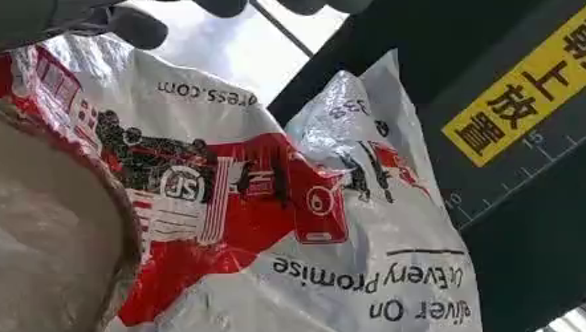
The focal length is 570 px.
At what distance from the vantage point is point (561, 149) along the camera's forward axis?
21.0cm

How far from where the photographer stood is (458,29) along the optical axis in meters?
0.207

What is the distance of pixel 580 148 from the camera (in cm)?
20.8

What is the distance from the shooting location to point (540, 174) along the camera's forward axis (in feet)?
0.708

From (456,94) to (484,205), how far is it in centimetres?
4.5

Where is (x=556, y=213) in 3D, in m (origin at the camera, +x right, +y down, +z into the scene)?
(0.096, 0.017, 0.219)

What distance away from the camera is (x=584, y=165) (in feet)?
0.688

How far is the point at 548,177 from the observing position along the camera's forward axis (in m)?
0.215

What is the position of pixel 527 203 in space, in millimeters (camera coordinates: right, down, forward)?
(86, 14, 221)

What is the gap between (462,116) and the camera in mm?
217

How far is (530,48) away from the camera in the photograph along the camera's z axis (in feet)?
0.662

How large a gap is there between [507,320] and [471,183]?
2.39 inches

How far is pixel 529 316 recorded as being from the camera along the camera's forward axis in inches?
9.33

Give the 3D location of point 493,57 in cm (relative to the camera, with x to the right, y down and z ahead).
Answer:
(7.0, -3.8, 20.7)
